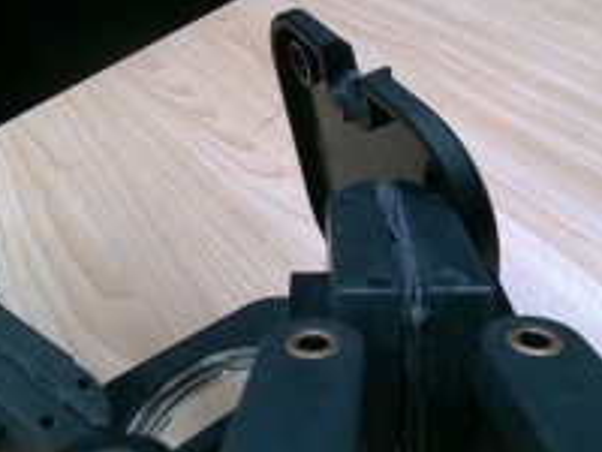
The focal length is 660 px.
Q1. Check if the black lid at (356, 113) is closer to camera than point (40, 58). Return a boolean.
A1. true

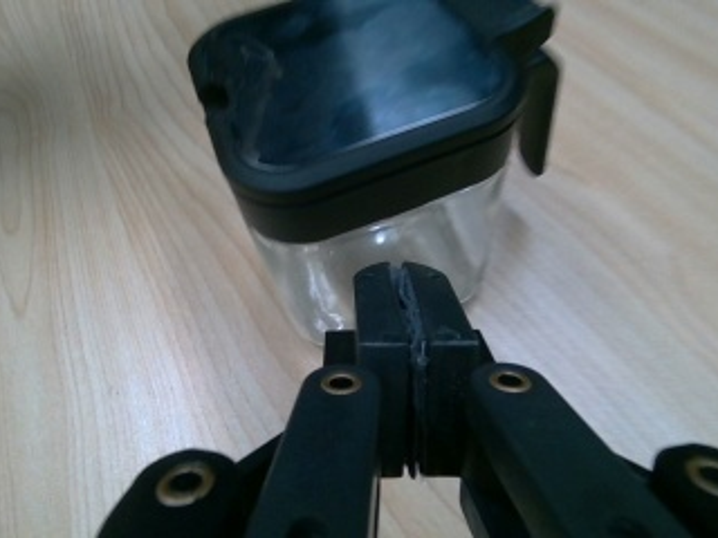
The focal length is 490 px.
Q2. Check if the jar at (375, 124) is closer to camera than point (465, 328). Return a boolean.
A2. false

